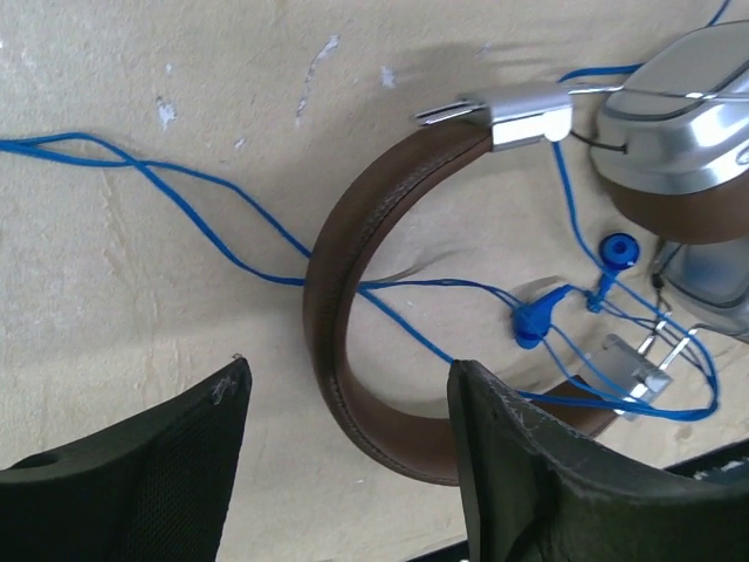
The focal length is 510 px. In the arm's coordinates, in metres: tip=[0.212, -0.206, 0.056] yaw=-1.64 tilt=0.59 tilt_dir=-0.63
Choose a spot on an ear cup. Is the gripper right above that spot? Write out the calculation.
Ear cup: at (712, 216)
Where the gripper would land: (347, 350)
Error right in the picture ≈ 0.113 m
Error up in the picture ≈ 0.042 m
Picture right, in the arm's axes = (cos(yaw), sin(yaw)) = (cos(-1.64), sin(-1.64)) = (-0.069, -0.998)
Picture up, in the arm's axes = (-sin(yaw), cos(yaw)) = (0.998, -0.069)
Move = error right * picture right + error up * picture up = 0.113 * (-0.069, -0.998) + 0.042 * (0.998, -0.069) = (0.034, -0.116) m
Goal = tip + move = (0.212, -0.206) + (0.034, -0.116) = (0.246, -0.322) m
Distance to move = sqrt(0.034^2 + (-0.116)^2) = 0.121 m
Lined up (within 0.02 m)? 0.121 >= 0.02, so no
